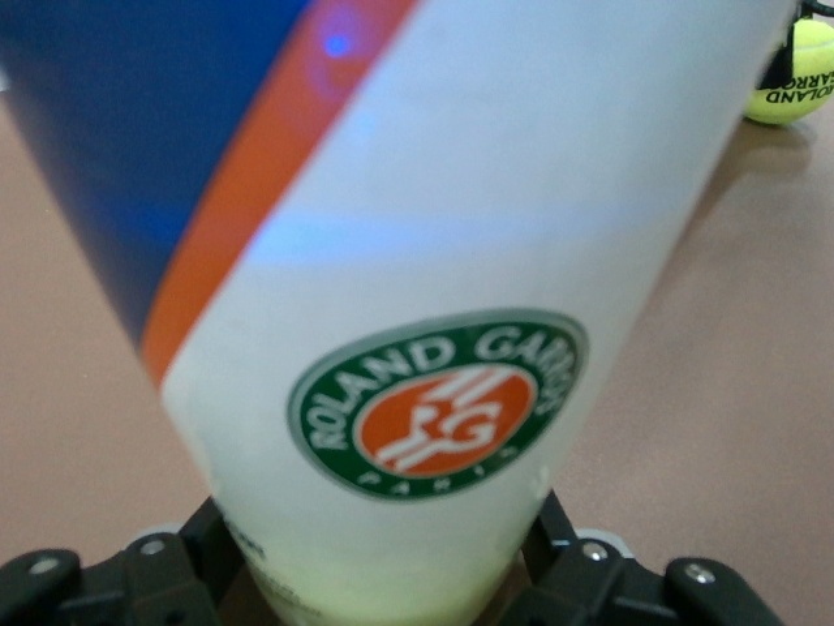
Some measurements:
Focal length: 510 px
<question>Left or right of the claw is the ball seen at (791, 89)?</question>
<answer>right</answer>
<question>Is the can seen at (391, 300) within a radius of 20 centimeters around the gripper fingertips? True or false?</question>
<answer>True</answer>
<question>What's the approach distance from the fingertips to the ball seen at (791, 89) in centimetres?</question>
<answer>20.3</answer>
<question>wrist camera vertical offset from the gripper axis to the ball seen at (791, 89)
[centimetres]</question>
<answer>up by 20.5</answer>
